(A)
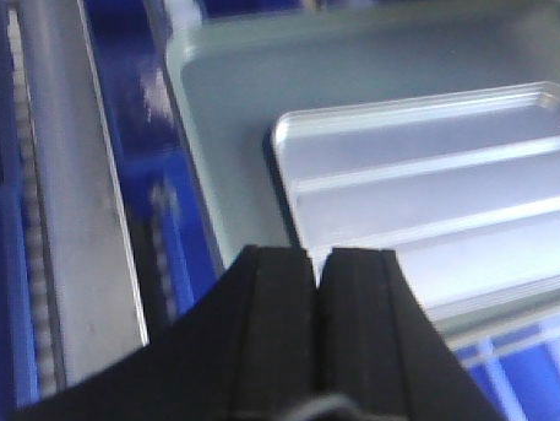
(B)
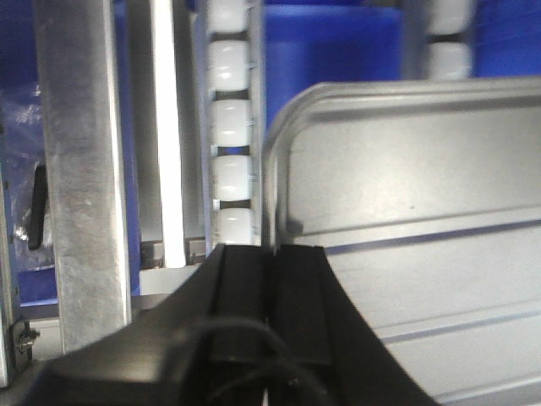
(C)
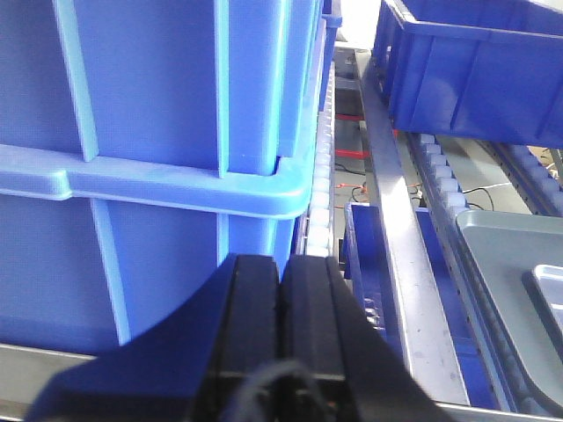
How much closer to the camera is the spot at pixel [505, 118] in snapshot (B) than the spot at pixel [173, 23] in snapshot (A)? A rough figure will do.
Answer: 28 centimeters
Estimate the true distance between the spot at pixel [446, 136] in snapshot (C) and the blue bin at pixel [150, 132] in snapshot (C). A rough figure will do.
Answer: 61 centimeters
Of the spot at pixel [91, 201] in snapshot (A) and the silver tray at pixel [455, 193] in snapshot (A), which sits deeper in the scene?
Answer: The silver tray at pixel [455, 193] in snapshot (A)
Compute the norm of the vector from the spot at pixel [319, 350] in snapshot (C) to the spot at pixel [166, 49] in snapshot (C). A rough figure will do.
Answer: 16 centimeters
